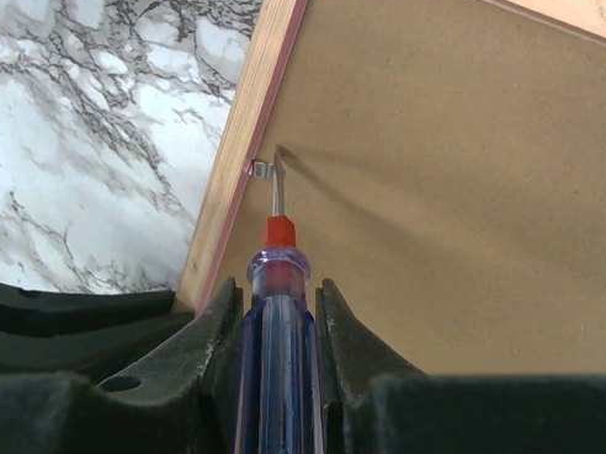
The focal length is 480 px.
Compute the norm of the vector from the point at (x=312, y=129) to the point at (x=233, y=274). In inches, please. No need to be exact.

Approx. 4 inches

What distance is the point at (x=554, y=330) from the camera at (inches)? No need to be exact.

Approx. 8 inches

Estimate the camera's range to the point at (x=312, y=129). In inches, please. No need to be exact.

Approx. 9 inches

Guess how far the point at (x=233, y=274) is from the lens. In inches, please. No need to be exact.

Approx. 10 inches

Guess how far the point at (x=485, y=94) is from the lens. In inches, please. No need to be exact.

Approx. 7 inches

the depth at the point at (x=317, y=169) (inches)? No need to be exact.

Approx. 9 inches

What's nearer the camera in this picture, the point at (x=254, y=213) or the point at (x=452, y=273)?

The point at (x=452, y=273)

